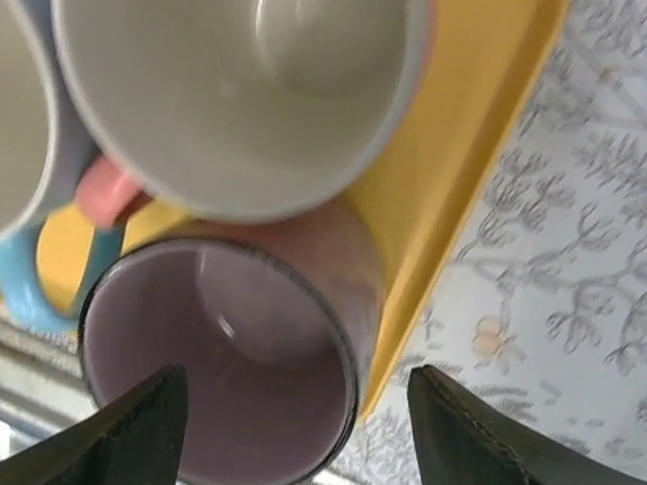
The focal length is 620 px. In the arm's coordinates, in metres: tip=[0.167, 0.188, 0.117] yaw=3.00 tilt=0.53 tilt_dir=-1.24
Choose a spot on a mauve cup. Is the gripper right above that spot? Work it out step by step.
Mauve cup: pixel (217, 372)
Where the gripper would land: (361, 259)
Gap right in the picture ≈ -0.052 m
Gap up in the picture ≈ -0.044 m
Picture right, in the arm's axes = (cos(yaw), sin(yaw)) = (cos(3.00), sin(3.00)) = (-0.990, 0.141)
Picture up, in the arm's axes = (-sin(yaw), cos(yaw)) = (-0.141, -0.990)
Move = gap right × picture right + gap up × picture up = -0.052 × (-0.990, 0.141) + (-0.044) × (-0.141, -0.990) = (0.058, 0.036) m
Goal = tip + move = (0.167, 0.188) + (0.058, 0.036) = (0.225, 0.224) m
Distance to move = √(0.058² + 0.036²) = 0.068 m
Lined up (within 0.02 m)? 0.068 ≥ 0.02, so no
